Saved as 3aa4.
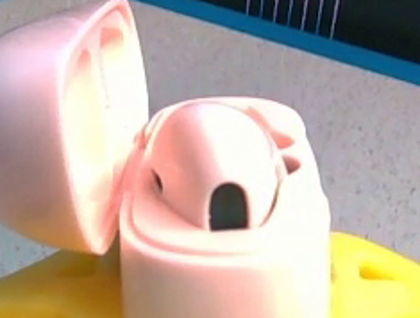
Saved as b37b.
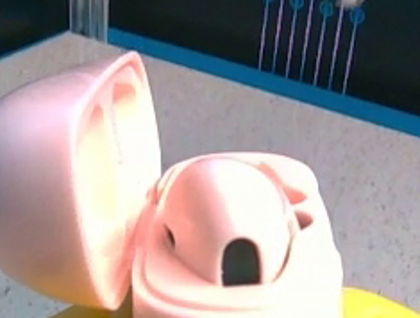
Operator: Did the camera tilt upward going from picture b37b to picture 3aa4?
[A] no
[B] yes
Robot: A
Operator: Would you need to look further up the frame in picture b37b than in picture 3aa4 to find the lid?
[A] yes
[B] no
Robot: B
